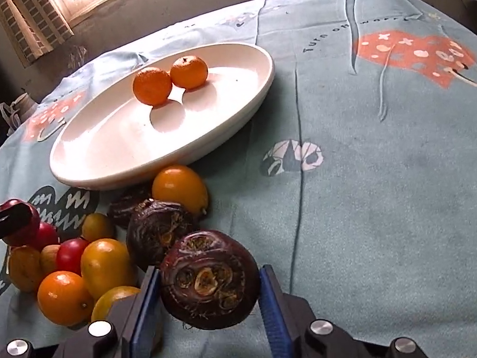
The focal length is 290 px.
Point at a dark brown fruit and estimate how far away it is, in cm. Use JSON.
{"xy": [209, 274], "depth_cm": 11.1}
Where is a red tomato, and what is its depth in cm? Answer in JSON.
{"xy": [71, 251], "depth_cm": 18.9}
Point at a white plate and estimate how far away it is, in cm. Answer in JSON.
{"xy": [117, 140], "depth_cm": 30.4}
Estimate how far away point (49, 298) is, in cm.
15.8
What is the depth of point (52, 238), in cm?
22.0
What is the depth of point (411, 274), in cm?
10.8
